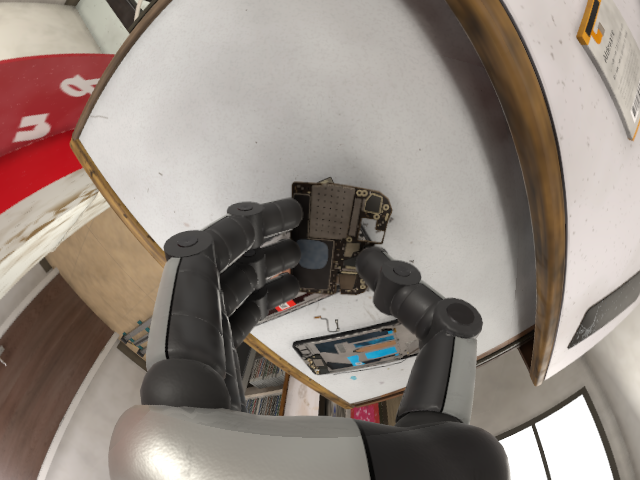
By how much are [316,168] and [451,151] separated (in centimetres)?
9.6

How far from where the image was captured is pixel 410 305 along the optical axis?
9.6 cm

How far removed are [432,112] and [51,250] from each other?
0.93 meters

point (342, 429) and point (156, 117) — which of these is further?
point (156, 117)

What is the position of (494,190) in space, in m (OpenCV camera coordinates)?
(0.138, -0.039, 0.163)

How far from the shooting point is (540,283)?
0.14 meters

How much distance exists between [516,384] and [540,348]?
1589mm

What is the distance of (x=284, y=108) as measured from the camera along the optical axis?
0.15 m

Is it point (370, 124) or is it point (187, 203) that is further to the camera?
point (187, 203)

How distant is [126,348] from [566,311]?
285.7 centimetres

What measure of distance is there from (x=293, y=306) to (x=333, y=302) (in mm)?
38

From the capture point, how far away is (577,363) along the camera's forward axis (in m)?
0.83

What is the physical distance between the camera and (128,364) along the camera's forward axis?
1727 millimetres

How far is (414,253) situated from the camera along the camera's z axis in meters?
0.20

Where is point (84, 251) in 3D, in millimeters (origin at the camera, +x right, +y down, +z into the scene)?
(-1670, 82, 1231)

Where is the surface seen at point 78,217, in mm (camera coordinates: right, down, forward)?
(-710, -66, 496)

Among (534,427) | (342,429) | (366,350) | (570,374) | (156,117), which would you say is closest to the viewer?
(342,429)

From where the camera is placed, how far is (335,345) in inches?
10.16

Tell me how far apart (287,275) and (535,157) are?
0.490ft

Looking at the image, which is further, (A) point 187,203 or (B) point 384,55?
(A) point 187,203

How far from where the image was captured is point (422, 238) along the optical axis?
0.619ft

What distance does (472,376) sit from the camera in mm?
62

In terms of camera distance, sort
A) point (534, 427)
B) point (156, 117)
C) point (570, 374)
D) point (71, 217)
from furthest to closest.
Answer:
1. point (570, 374)
2. point (534, 427)
3. point (71, 217)
4. point (156, 117)
